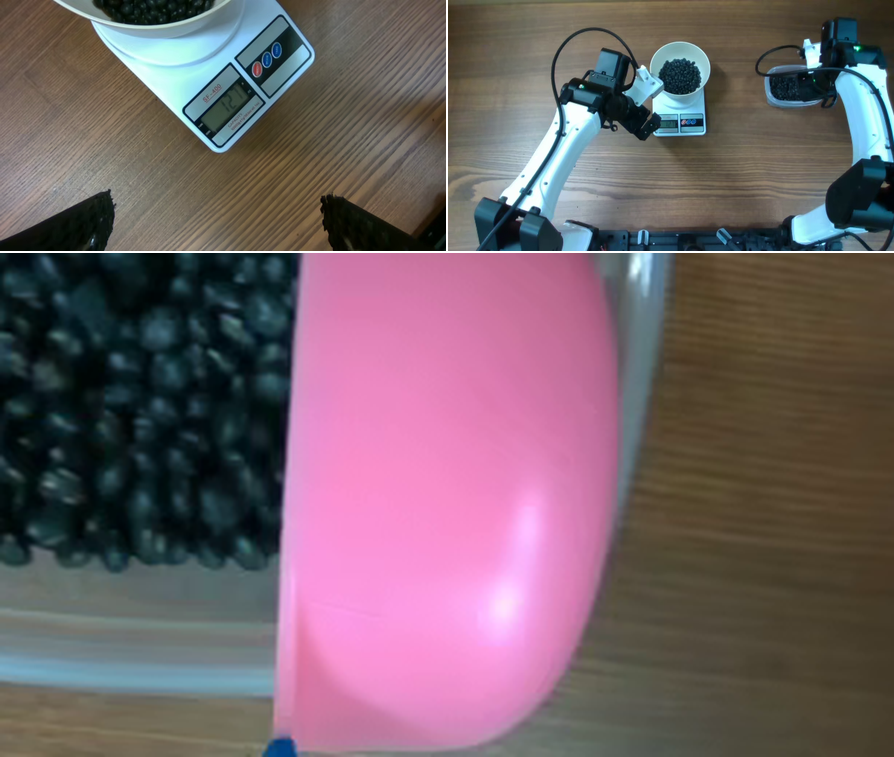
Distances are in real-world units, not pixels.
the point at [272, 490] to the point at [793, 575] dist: 16 centimetres
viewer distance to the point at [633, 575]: 27 centimetres
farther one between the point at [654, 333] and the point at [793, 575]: The point at [793, 575]
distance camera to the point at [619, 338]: 17 centimetres
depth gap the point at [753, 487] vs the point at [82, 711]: 6 centimetres
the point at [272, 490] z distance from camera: 20 centimetres
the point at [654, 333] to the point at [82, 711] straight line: 16 centimetres
